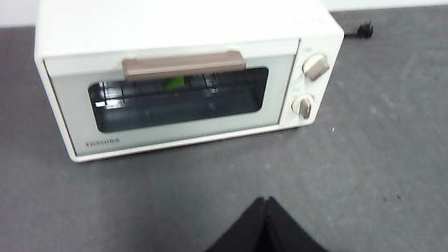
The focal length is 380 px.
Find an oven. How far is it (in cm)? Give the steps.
Location: (183, 14)
Edge pixels: (35, 62), (336, 60)
Size in the image = sqrt((336 - 35)^2 + (62 - 60)^2) = 301 px
Actual size: about 35.9 cm
Depth = focal length * actual size / size in the image = 380 * 35.9 / 301 = 45.3 cm
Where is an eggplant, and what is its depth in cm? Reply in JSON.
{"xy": [175, 84], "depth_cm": 49.0}
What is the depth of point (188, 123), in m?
0.535
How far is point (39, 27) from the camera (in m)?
0.412
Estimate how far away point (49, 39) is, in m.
0.400
